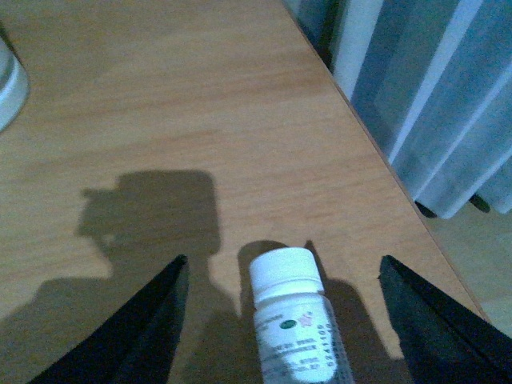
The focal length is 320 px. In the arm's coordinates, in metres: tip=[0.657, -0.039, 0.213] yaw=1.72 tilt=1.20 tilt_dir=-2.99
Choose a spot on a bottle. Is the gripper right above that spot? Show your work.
Bottle: pixel (292, 321)
Going straight down, the gripper lands at: (277, 295)
Gap right in the picture: about 0.005 m
Gap up in the picture: about -0.010 m
Picture right, in the arm's axes = (cos(yaw), sin(yaw)) = (cos(1.72), sin(1.72)) = (-0.149, 0.989)
Picture up, in the arm's axes = (-sin(yaw), cos(yaw)) = (-0.989, -0.149)
Move = gap right * picture right + gap up * picture up = 0.005 * (-0.149, 0.989) + (-0.010) * (-0.989, -0.149) = (0.009, 0.006) m
New position = tip + move = (0.657, -0.039) + (0.009, 0.006) = (0.666, -0.033) m
Distance to move = sqrt(0.009^2 + 0.006^2) = 0.011 m
Lined up (within 0.02 m)? 0.011 < 0.02, so yes
